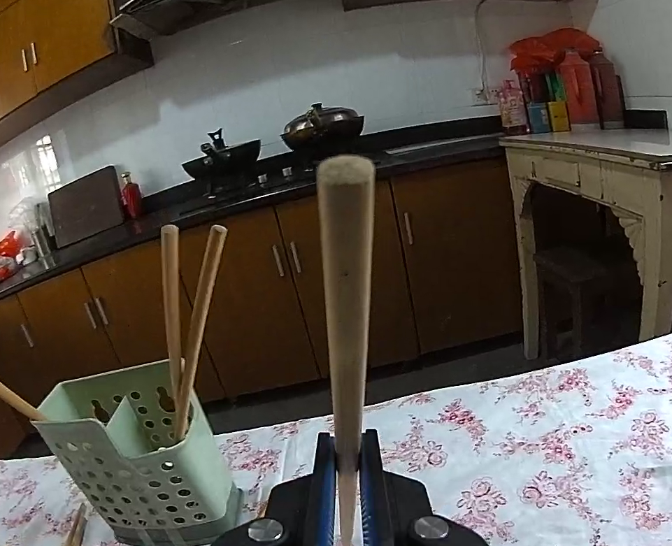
Which is farther away in this picture, the spot at column 30, row 177 or the cream side table near column 664, row 219?
Between the spot at column 30, row 177 and the cream side table near column 664, row 219, the greater distance from the camera belongs to the spot at column 30, row 177.

Which is farther away in this picture, the spot at column 603, row 349 or the spot at column 101, row 139?
Between the spot at column 603, row 349 and the spot at column 101, row 139, the greater distance from the camera belongs to the spot at column 101, row 139.

Which is farther away in this picture, the spot at column 233, row 298 or the spot at column 353, row 177?
Between the spot at column 233, row 298 and the spot at column 353, row 177, the greater distance from the camera belongs to the spot at column 233, row 298.

The spot at column 495, row 132 is less than 10 ft from camera, true? (Y/N)
Y

Could you estimate how far the spot at column 454, row 65 is from the camera?
The spot at column 454, row 65 has a depth from the camera of 5.8 ft.

What distance is there between the cream side table near column 664, row 219 and the spot at column 454, row 65?
The vector from the cream side table near column 664, row 219 to the spot at column 454, row 65 has a length of 4.7 ft.

What's the length of the vector from the spot at column 233, row 298 to the spot at column 603, row 349?
The 3D distance between the spot at column 233, row 298 and the spot at column 603, row 349 comes to 4.0 ft.

